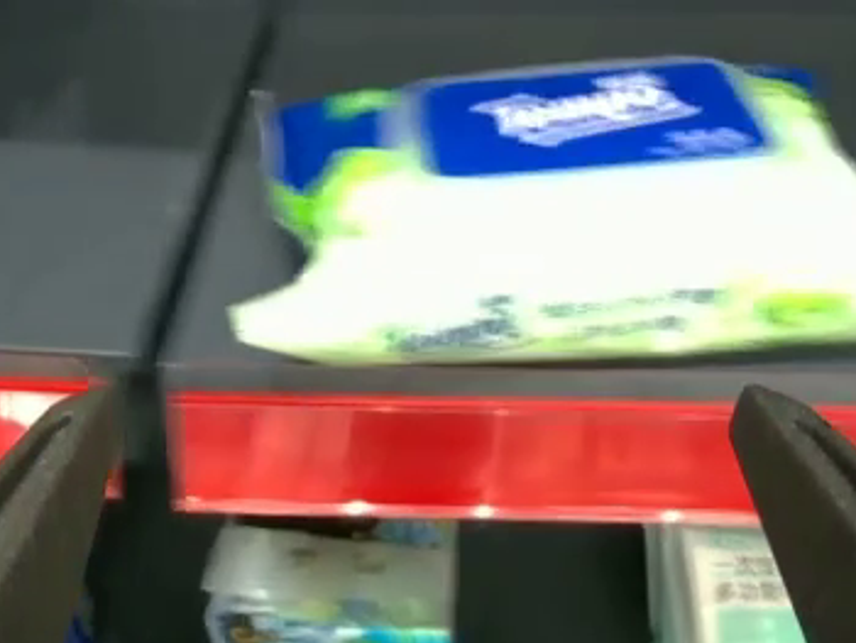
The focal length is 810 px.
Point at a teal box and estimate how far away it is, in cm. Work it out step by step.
Location: (331, 607)
Endpoints: (214, 641), (451, 641)
Apparent size = 451 - 214 = 237 px
Real size ~ 13.6 cm
Distance from the camera = focal length * real size / apparent size = 810 * 13.6 / 237 = 46.5 cm
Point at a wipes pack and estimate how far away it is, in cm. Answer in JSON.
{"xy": [615, 209], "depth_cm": 21.4}
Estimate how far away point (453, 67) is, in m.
0.373
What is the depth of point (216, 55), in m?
0.394
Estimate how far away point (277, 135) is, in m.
0.277
